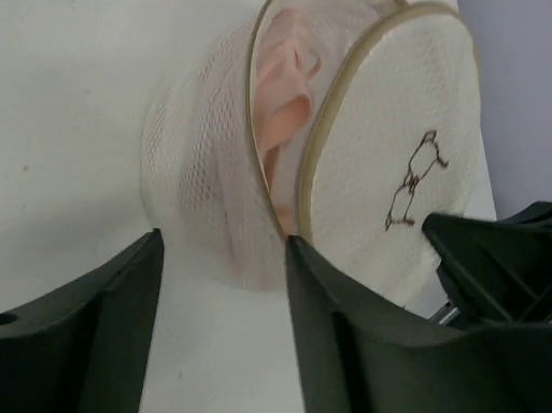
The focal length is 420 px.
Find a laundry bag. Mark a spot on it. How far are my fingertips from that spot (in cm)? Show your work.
Where the fingertips would meet: at (223, 242), depth ≈ 14.9 cm
Laundry bag: at (322, 122), depth ≈ 16.4 cm
Forward = object depth - fingertip depth = 16.4 - 14.9 = 1.5 cm
Right of the fingertips ≈ 3.8 cm
Down from the fingertips ≈ -4.5 cm
Total distance = √(forward² + right² + down²) = √(1.5² + 3.8² + (-4.5)²) = 6.1 cm
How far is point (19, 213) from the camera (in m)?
0.251
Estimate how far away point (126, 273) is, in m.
0.103
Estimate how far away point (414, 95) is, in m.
0.193
